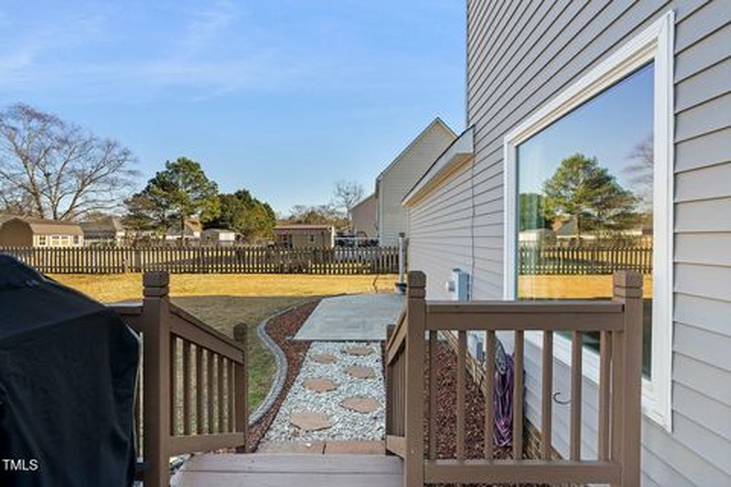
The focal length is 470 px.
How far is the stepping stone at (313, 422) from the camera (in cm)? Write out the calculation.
Edges: (290, 421), (330, 421)
True size ≈ 37.0 cm
Size in the image = 330 - 290 = 40 px
Depth = focal length × true size / size in the image = 470 × 37.0 / 40 = 434.8 cm
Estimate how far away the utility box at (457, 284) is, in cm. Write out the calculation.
Edges: (458, 268), (458, 300)
True size ≈ 38.1 cm
Size in the image = 300 - 268 = 32 px
Depth = focal length × true size / size in the image = 470 × 38.1 / 32 = 559.6 cm
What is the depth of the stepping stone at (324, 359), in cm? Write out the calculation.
Edges: (312, 358), (336, 358)
True size ≈ 32.5 cm
Size in the image = 336 - 312 = 24 px
Depth = focal length × true size / size in the image = 470 × 32.5 / 24 = 636.5 cm
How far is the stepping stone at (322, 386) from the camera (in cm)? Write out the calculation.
Edges: (303, 383), (336, 386)
True size ≈ 36.1 cm
Size in the image = √((336 - 303)² + (386 - 383)²) = 33 px
Depth = focal length × true size / size in the image = 470 × 36.1 / 33 = 514.2 cm
